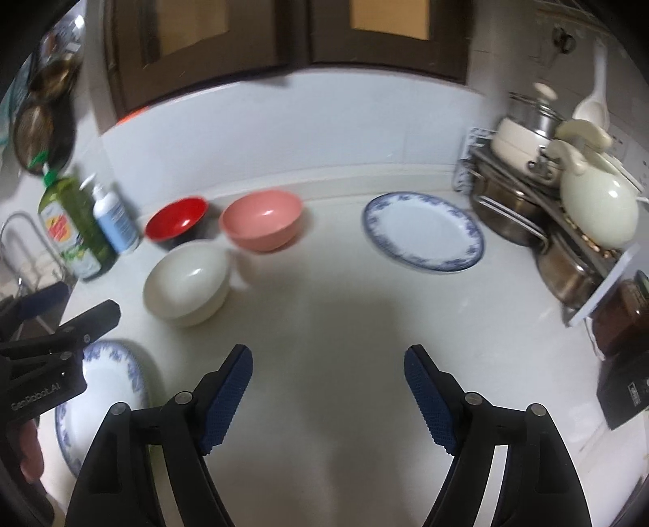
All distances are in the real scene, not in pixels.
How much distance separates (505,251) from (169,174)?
628 millimetres

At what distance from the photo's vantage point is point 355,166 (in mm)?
439

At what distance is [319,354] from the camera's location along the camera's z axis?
0.859 feet

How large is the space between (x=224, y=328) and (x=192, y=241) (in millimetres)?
158

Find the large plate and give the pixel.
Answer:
(105, 385)

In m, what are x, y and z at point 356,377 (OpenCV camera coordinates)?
(0.029, 0.102, 0.244)

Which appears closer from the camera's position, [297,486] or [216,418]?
[216,418]

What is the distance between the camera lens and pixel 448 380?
0.262ft

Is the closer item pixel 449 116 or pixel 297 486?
pixel 297 486

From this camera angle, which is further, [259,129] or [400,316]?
[259,129]

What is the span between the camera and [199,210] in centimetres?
37.9

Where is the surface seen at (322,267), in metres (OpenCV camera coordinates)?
(-0.008, -0.016, 0.347)

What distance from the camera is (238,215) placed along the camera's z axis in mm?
380

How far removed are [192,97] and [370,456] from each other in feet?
1.73

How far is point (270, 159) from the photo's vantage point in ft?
1.31

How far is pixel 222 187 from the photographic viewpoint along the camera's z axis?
41.5 cm

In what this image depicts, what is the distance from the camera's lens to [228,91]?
0.942 feet

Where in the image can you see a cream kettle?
[596, 206]

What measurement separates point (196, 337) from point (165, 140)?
1.101 feet
